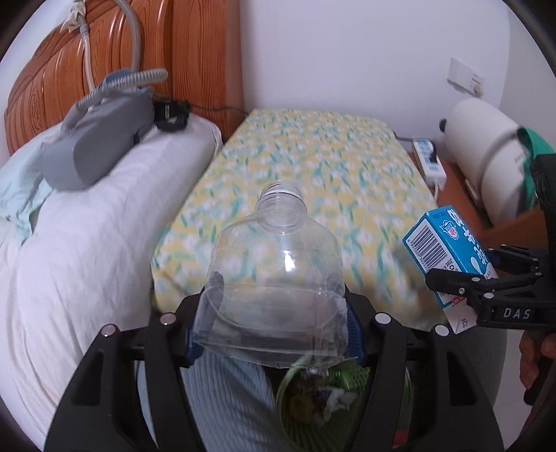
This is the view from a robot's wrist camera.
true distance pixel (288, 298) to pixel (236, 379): 201 mm
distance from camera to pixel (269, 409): 203 mm
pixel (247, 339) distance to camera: 70 mm
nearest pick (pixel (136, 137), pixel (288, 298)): pixel (288, 298)
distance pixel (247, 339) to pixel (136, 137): 416 mm
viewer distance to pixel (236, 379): 199 mm
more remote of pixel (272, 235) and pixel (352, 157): pixel (352, 157)
